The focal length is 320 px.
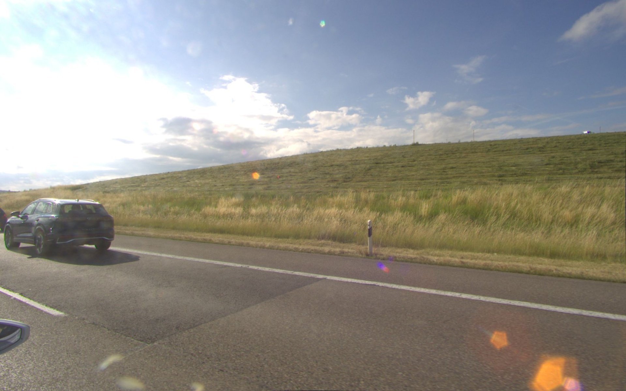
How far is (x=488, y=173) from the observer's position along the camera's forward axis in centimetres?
3295

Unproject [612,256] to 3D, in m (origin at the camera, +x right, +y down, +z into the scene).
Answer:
(8.37, 1.47, 8.98)

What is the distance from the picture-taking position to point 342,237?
13405 millimetres

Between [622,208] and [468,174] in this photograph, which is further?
[468,174]

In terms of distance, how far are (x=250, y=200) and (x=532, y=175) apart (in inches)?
1035

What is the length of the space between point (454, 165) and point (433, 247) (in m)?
33.7

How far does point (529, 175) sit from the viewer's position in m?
29.5

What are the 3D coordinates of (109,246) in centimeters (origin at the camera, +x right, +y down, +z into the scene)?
(-664, 140, 1042)

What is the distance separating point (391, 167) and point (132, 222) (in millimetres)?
34949

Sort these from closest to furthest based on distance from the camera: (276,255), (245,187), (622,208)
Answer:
(276,255) < (622,208) < (245,187)

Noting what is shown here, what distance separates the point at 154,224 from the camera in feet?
67.0

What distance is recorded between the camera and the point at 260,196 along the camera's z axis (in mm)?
31394

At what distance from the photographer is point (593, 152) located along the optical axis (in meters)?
38.1

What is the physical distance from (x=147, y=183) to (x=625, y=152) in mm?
71981

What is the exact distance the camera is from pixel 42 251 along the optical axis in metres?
9.09

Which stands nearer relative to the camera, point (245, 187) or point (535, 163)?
point (535, 163)

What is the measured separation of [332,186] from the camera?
35.6 meters

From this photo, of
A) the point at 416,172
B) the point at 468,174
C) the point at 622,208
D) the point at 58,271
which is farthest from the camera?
the point at 416,172

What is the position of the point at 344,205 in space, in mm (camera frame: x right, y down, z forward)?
(2167, 233, 22270)

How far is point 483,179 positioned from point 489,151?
23.7 m

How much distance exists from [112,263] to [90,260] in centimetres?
91

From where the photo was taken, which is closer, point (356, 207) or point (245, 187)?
point (356, 207)

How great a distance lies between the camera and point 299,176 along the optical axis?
158 ft
